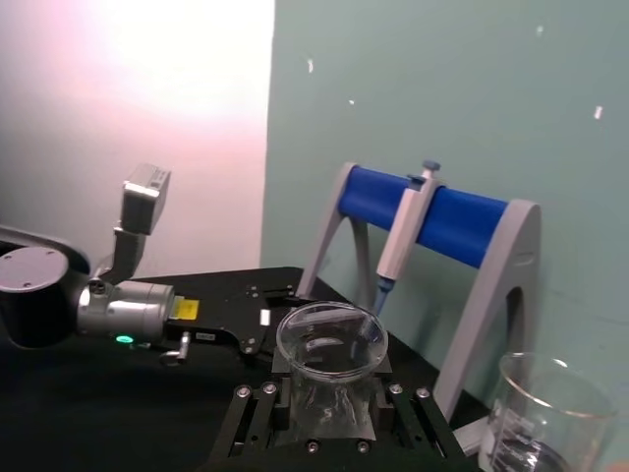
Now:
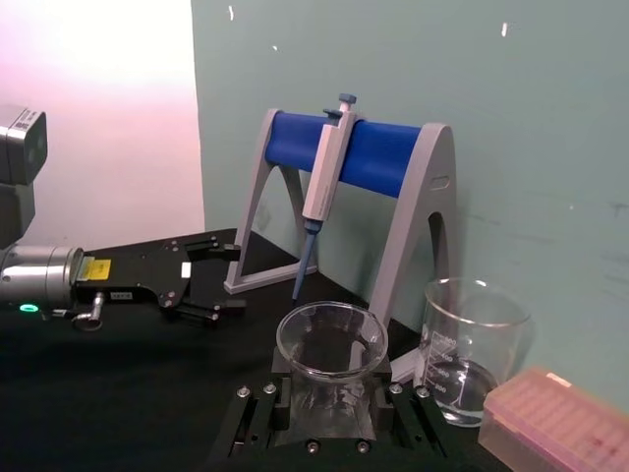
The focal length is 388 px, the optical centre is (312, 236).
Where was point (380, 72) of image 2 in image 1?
[460, 137]
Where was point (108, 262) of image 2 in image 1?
[196, 303]
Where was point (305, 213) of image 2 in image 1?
[379, 271]
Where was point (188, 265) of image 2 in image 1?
[266, 312]
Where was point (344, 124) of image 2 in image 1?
[426, 189]
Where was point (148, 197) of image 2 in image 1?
[212, 227]
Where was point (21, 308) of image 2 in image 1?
[117, 338]
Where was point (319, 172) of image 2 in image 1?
[398, 233]
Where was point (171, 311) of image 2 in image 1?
[250, 357]
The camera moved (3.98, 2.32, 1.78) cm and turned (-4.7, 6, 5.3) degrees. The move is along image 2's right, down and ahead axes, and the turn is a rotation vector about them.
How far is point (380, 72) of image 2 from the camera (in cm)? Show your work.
Match in image 1: (460, 137)
Lens distortion: small
With the camera's turn undone = (460, 137) rotated by (4.7, -6, -5.3) degrees = (407, 95)
Shift in x = 407 − 380 = 27 px
Pixels from centre = 407 − 312 = 95 px
Depth = (focal length × move right − pixels from centre × move ahead) ÷ shift = (388 × 3.98 − 95 × 1.78) ÷ 27 = (1544.24 − 169.1) ÷ 27 = 1375.14 ÷ 27 = 50.9 cm
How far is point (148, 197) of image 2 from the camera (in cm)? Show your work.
Match in image 1: (212, 227)
Lens distortion: small
With the camera's turn undone = (212, 227) rotated by (4.7, -6, -5.3) degrees = (165, 206)
Shift in x = 165 − 148 = 17 px
Pixels from centre = 165 − 312 = -147 px
Depth = (focal length × move right − pixels from centre × move ahead) ÷ shift = (388 × 3.98 − (-147) × 1.78) ÷ 17 = (1544.24 − (-261.66)) ÷ 17 = 1805.9 ÷ 17 = 106.2 cm
